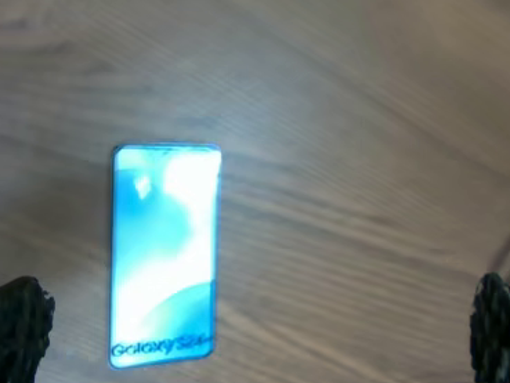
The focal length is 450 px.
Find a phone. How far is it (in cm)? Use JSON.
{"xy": [165, 173], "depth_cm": 32.7}
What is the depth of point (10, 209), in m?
0.299
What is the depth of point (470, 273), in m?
0.436
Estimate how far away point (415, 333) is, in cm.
41.2
